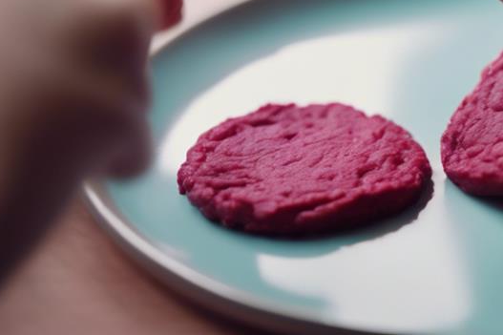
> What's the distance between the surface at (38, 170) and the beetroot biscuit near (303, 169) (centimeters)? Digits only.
9.3
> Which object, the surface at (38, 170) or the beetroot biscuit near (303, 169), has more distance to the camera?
beetroot biscuit near (303, 169)
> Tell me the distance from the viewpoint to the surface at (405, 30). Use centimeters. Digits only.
44.1
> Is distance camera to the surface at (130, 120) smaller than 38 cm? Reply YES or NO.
YES
